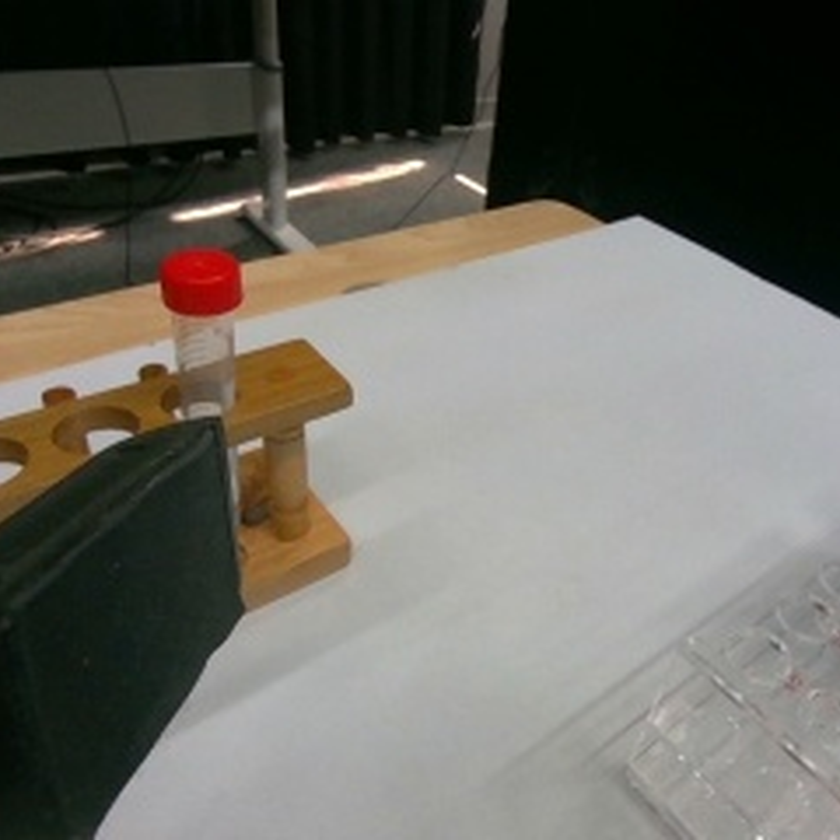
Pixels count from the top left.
### If the photo were rotated 180 degrees, which side would the red cap at column 201, row 271 end up on, left or right?
right

### If you push the red cap at column 201, row 271 toward the centre of the photo, on which side of it are you, left or right?
left

